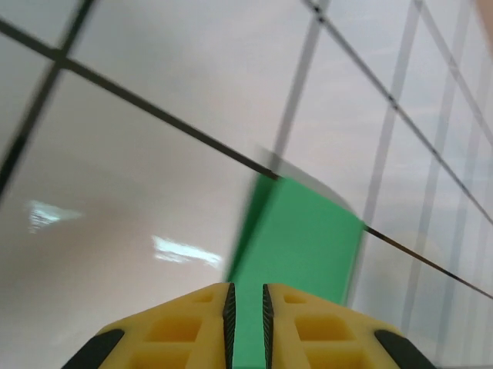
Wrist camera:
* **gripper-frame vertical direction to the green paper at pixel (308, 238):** down
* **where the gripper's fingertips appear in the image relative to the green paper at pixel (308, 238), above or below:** below
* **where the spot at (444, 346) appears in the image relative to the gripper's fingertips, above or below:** below
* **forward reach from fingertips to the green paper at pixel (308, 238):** 2.9 inches
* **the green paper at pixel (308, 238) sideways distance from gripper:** 1.4 inches right
